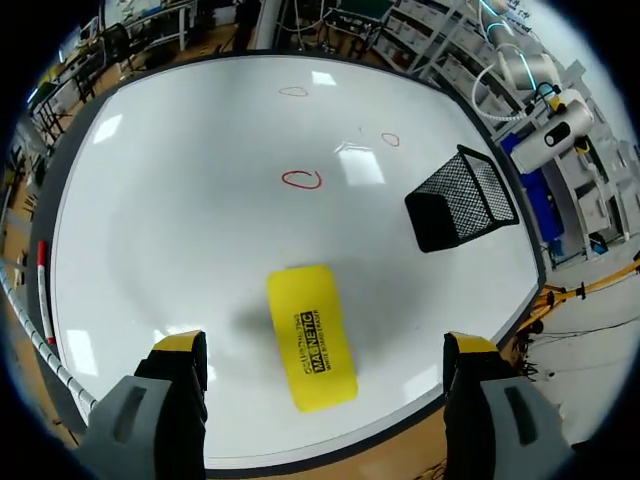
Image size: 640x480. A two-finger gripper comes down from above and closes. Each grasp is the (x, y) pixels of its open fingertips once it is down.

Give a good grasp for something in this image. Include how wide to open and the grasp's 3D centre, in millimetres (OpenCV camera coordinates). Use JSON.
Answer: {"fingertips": [[263, 348], [350, 328]], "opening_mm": 72, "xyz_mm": [-13, 74, 153]}

